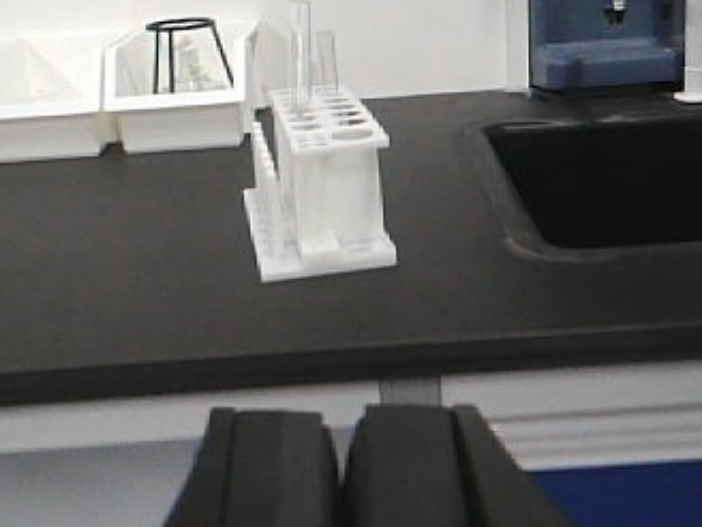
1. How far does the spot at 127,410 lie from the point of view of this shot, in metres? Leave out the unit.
0.652
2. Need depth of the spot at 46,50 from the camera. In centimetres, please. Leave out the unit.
131.2
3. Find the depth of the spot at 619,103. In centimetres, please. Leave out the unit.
118.3
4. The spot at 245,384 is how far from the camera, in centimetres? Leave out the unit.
64.2
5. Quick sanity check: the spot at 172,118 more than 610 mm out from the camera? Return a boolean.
True
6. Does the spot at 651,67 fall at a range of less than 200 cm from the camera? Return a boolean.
True
